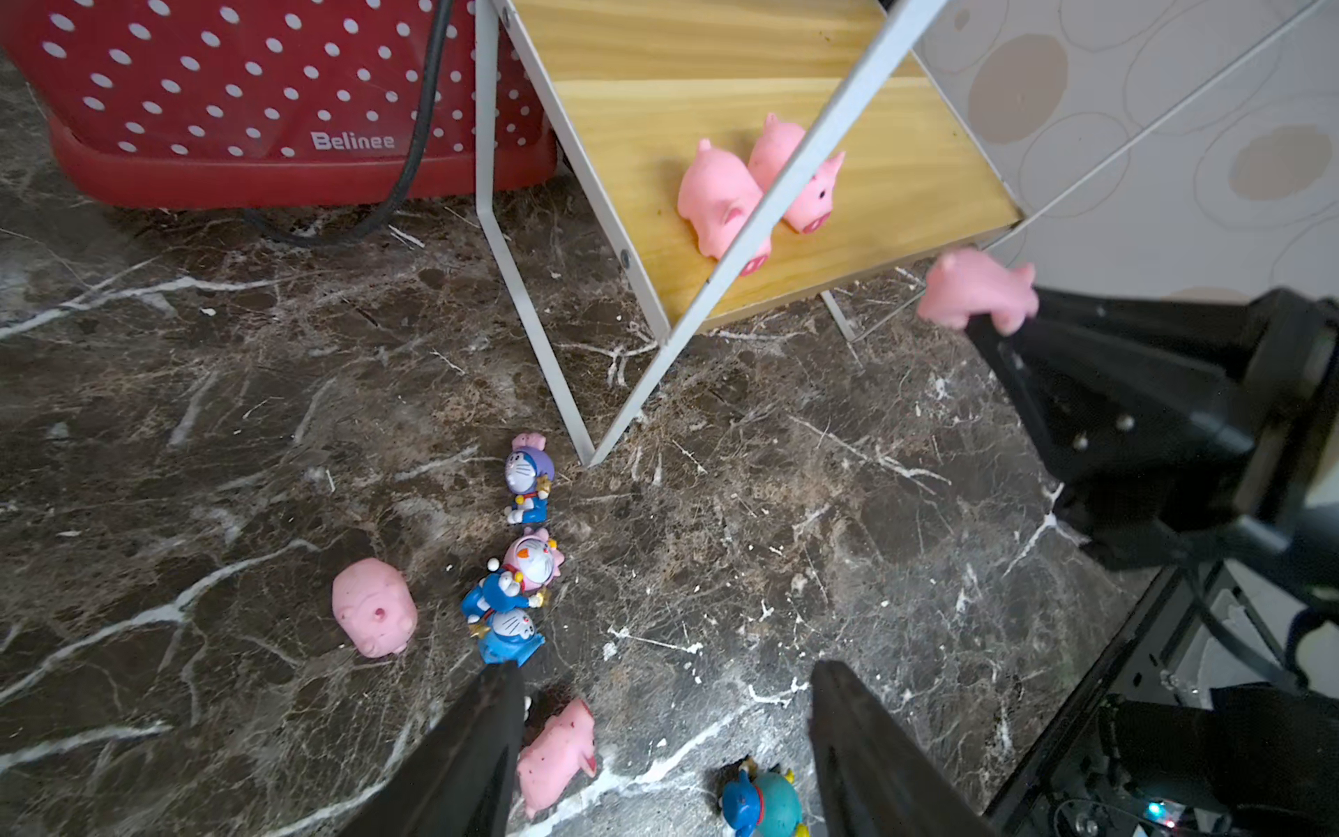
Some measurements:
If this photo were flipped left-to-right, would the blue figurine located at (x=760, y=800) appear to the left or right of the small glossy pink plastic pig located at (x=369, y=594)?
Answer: Left.
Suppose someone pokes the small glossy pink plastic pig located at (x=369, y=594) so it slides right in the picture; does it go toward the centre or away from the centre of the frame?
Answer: Toward the centre.
